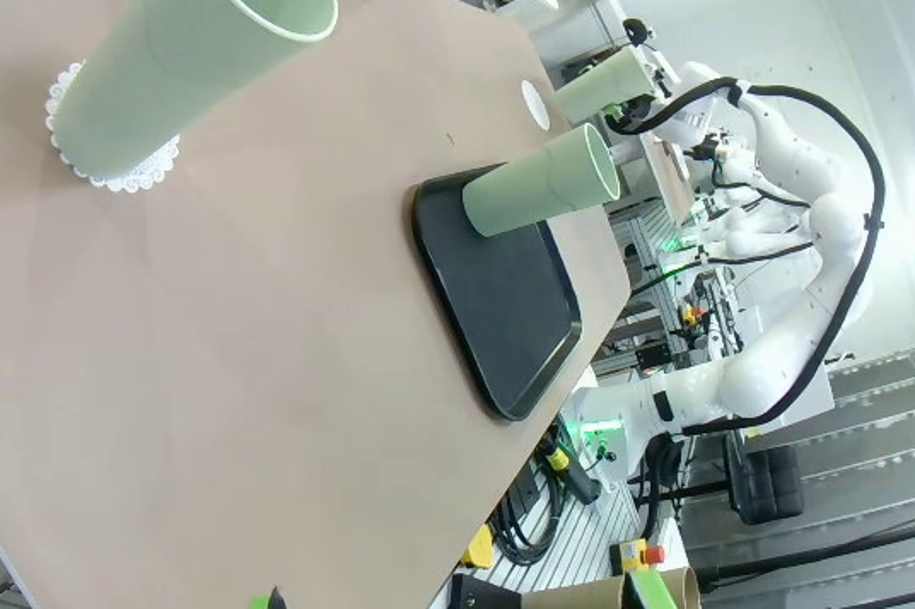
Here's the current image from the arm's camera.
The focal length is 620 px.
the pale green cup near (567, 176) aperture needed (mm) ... 69
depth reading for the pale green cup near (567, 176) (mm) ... 582
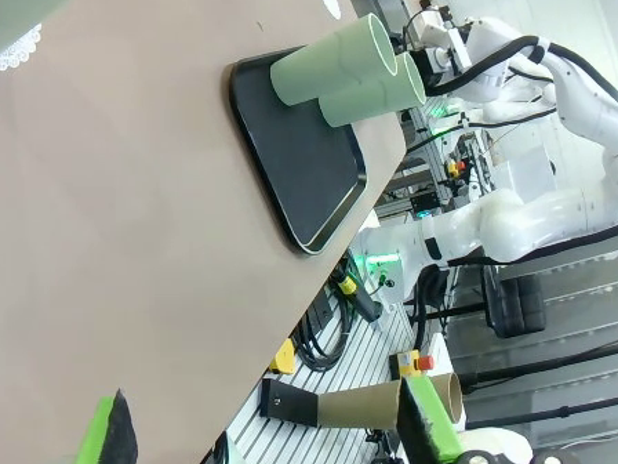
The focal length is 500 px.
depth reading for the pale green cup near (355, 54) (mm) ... 580
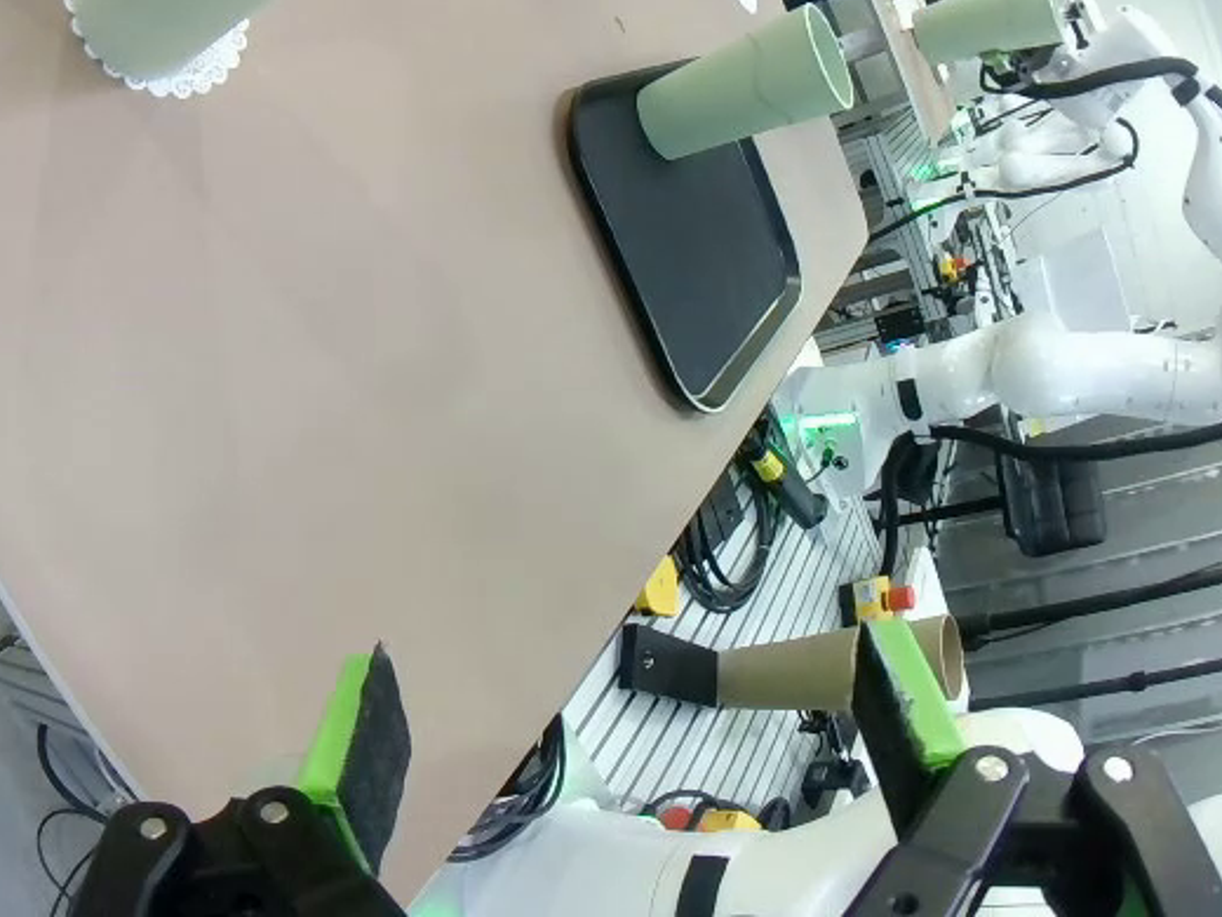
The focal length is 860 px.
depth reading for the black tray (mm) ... 708
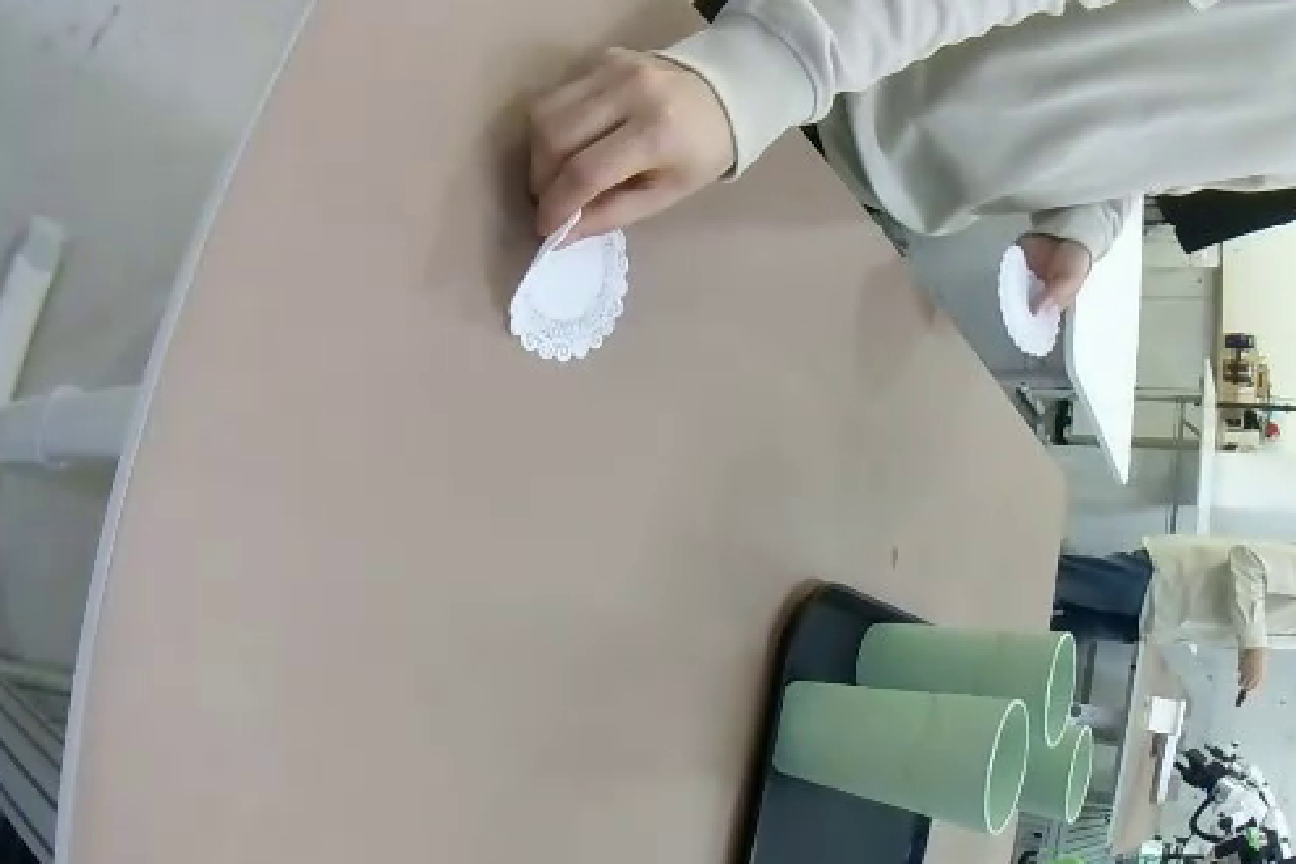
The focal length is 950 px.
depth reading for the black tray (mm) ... 734
